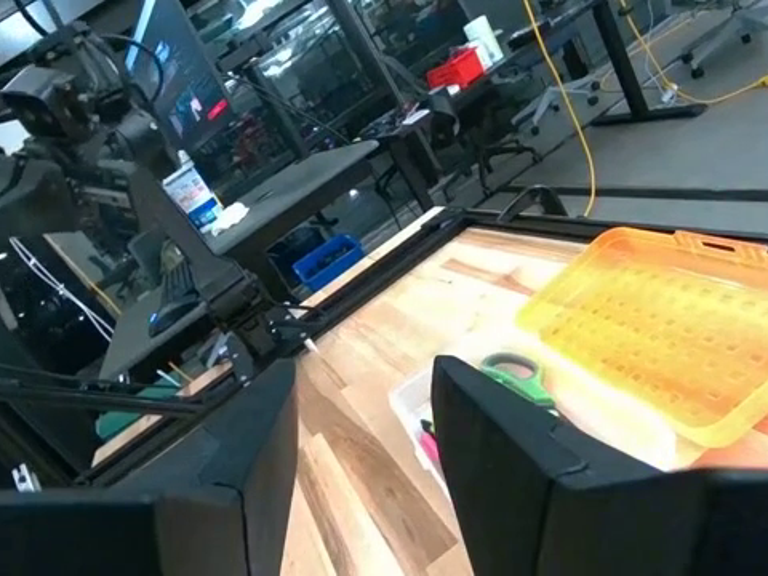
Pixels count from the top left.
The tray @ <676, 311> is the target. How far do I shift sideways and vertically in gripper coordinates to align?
26.7 cm right and 10.1 cm down
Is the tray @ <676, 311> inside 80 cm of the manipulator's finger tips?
yes
